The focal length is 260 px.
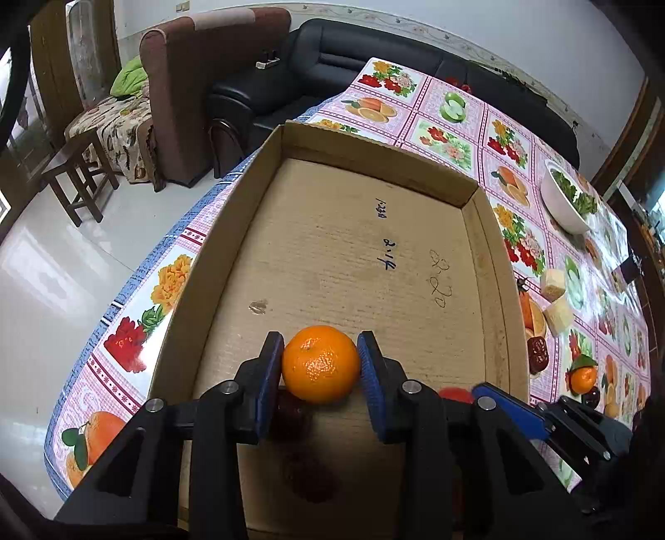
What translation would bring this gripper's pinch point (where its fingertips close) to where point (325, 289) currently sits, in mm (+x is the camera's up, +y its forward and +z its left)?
(24, 35, -4)

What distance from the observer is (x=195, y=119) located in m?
0.973

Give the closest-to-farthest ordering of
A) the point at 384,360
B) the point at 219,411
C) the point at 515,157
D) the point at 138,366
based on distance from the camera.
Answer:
the point at 219,411, the point at 384,360, the point at 138,366, the point at 515,157

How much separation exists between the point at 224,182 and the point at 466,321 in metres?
0.238

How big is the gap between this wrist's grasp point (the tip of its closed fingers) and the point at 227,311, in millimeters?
60

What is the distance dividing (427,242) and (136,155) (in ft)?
5.143

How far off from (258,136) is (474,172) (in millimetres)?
975

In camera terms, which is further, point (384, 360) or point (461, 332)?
point (461, 332)

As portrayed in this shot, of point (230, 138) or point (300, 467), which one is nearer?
point (300, 467)

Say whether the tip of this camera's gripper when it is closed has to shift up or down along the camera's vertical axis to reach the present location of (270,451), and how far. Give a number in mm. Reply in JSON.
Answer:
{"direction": "down", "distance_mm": 61}

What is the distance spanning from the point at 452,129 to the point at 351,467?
1.485ft

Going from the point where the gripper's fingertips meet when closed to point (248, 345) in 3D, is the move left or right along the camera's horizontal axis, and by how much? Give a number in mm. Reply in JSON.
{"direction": "left", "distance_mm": 41}

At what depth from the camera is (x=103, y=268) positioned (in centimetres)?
95.5

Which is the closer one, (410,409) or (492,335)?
(410,409)

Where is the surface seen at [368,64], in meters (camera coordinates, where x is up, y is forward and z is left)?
(0.382, 0.350, -0.088)

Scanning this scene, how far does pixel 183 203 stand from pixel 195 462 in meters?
1.421

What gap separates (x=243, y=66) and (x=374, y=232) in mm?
1405

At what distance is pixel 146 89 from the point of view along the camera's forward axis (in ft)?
3.867

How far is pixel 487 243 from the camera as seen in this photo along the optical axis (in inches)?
7.55

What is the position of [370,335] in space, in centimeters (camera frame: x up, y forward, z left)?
(-3.0, 11.7, -2.4)

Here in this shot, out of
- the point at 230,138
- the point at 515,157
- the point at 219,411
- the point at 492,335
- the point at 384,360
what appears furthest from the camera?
the point at 230,138

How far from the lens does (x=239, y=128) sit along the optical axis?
1018 millimetres

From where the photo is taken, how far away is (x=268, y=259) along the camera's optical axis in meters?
0.171

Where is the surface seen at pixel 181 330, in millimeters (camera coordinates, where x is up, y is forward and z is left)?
(-29, 113, 69)

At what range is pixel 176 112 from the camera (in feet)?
2.789

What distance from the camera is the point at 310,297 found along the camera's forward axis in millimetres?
161

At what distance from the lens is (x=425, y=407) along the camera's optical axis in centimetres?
6.7
